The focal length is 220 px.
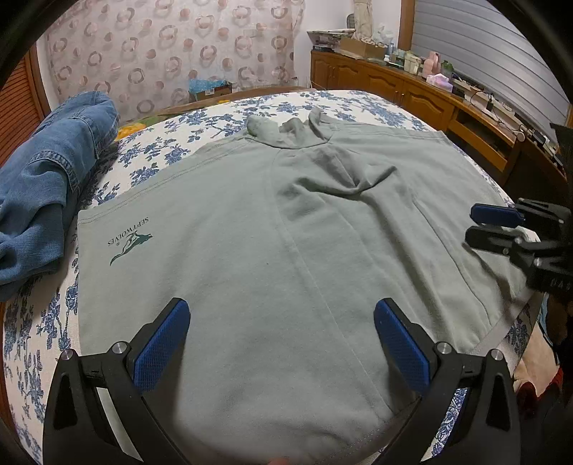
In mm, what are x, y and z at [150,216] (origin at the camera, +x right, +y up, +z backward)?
(-103, 19, -153)

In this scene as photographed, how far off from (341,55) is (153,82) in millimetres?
1558

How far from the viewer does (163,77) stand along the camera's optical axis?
49.22 inches

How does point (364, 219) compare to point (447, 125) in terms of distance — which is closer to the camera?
point (364, 219)

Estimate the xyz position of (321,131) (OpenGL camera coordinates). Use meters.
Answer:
(0.044, 0.119, -0.218)

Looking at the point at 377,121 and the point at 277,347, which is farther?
the point at 377,121

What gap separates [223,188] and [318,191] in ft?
0.244

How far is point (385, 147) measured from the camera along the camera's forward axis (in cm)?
21.1

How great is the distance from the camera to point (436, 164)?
197 mm

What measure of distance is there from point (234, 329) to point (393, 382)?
0.087m

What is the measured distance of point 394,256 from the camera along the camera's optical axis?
0.127 m

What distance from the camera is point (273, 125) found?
21.9cm

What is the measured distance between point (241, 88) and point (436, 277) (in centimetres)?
210.1

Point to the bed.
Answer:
[54, 322]

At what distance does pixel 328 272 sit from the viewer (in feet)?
0.407

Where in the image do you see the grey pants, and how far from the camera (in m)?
[287, 250], 0.133 m

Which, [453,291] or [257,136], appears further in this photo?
[257,136]

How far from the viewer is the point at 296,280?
0.122 m

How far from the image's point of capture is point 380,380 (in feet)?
0.279
